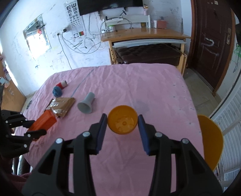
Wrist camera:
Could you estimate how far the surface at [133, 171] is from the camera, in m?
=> 0.103 meters
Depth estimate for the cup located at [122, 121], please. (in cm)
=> 12.6 centimeters
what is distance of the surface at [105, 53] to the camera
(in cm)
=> 149.3 centimeters
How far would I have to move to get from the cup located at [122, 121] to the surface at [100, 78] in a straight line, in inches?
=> 7.4 inches
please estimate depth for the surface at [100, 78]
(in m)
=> 0.277 meters
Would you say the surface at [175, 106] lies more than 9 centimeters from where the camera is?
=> Yes
